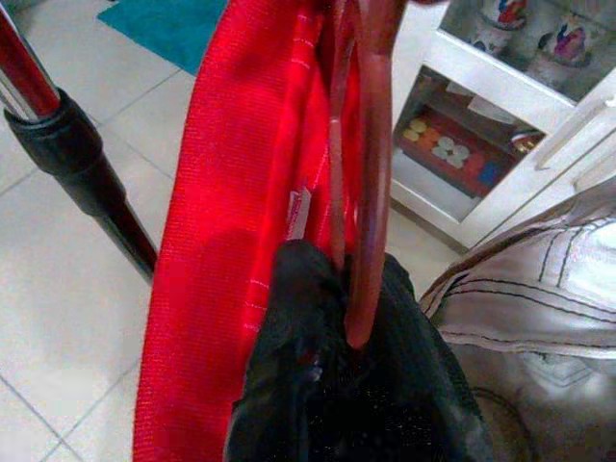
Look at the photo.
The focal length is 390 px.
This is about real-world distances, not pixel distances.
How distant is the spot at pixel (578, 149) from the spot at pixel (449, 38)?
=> Approximately 0.272 m.
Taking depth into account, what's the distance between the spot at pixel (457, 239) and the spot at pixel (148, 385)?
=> Approximately 0.938 m.
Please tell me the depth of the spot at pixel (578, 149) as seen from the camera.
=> Approximately 0.617 m.
